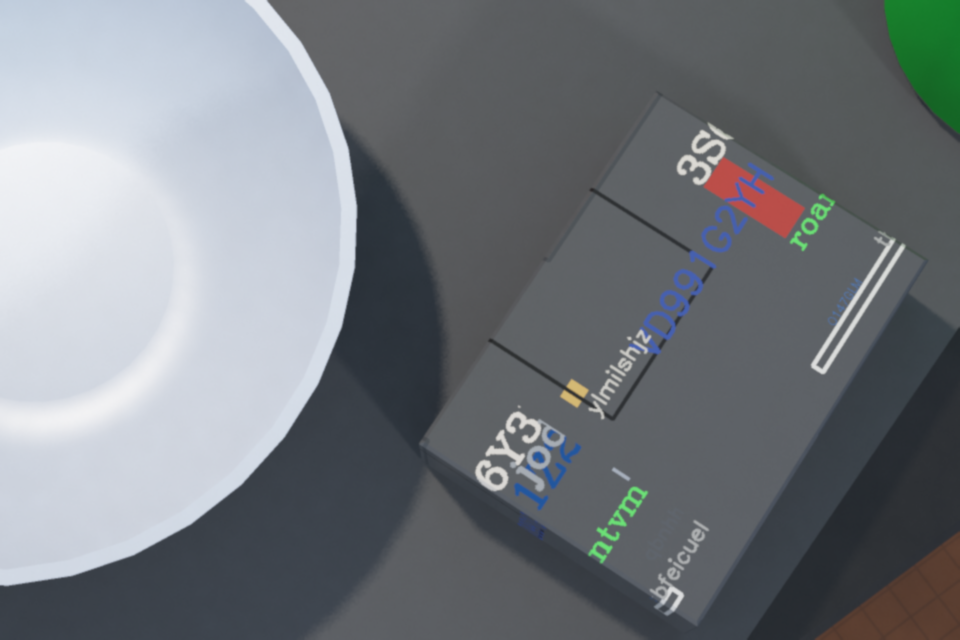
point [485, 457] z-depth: 391 millimeters.
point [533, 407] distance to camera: 393 millimeters.
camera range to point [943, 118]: 427 millimeters.
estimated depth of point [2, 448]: 413 millimeters.
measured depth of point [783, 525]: 415 millimeters.
